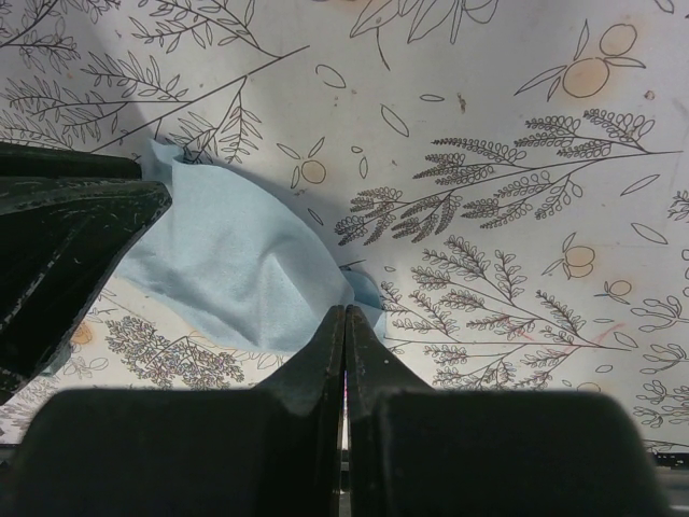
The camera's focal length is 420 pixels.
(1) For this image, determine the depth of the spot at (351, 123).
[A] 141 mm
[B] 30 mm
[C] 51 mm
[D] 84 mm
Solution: A
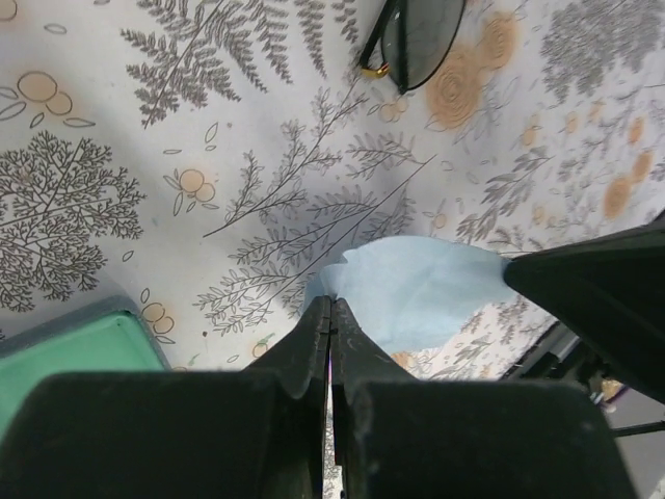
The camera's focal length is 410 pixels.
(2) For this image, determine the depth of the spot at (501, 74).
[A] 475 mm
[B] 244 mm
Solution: B
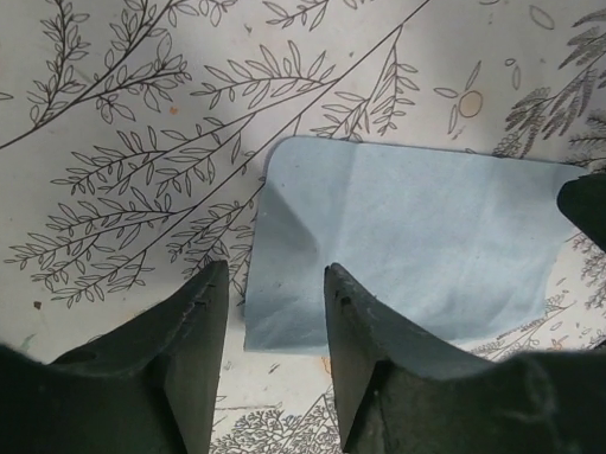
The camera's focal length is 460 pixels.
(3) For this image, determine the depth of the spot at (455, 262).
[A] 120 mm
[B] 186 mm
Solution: B
